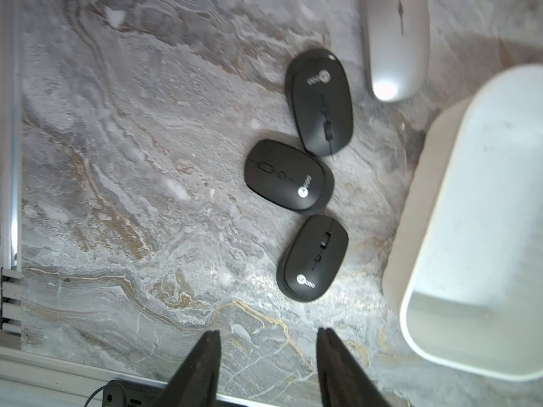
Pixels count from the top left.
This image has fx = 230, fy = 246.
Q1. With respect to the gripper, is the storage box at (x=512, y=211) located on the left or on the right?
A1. right

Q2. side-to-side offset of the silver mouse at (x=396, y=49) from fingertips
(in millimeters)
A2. right: 120

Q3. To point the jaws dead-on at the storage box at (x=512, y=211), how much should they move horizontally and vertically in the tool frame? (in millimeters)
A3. right: 266 and down: 26

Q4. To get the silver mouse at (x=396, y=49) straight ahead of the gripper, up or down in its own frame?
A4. up

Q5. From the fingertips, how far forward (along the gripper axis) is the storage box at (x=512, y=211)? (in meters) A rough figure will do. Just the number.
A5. 0.16

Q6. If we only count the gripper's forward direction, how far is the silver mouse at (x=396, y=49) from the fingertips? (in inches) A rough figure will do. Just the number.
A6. 7

